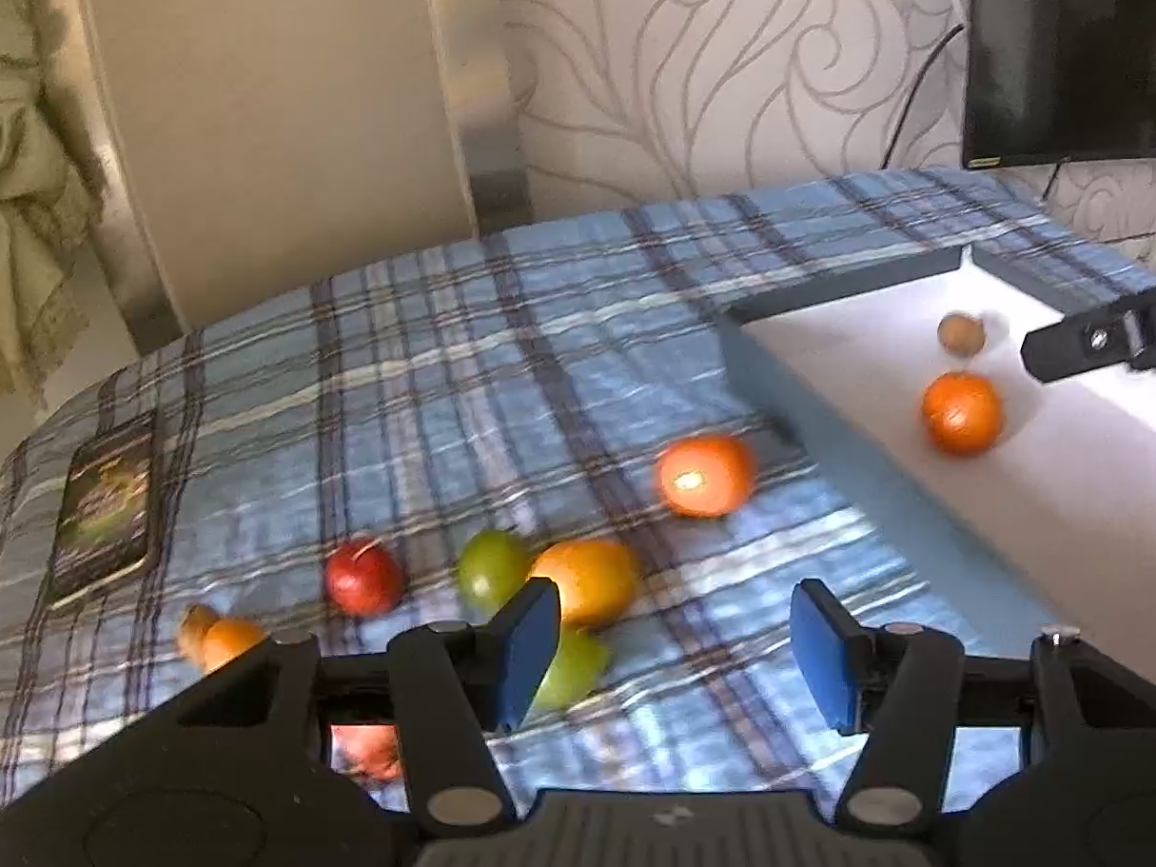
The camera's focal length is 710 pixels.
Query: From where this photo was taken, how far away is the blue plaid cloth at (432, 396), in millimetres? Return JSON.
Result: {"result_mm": 379}
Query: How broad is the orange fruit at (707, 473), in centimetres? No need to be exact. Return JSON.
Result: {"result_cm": 4}
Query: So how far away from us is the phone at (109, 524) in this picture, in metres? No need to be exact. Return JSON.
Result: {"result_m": 0.30}
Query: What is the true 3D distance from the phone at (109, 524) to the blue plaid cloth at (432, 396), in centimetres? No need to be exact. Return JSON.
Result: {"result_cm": 21}
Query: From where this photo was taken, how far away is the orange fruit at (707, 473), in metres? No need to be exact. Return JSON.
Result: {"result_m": 0.27}
